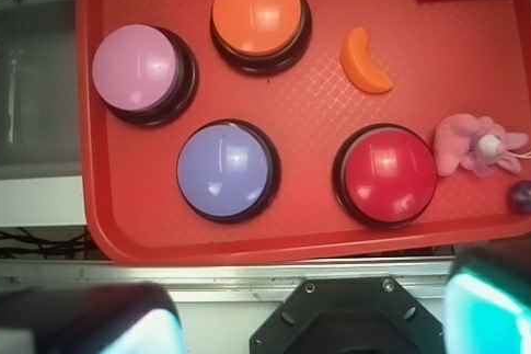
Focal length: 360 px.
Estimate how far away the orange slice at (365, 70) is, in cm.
30.5
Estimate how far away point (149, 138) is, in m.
0.314
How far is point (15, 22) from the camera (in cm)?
33.0
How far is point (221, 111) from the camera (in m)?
0.314
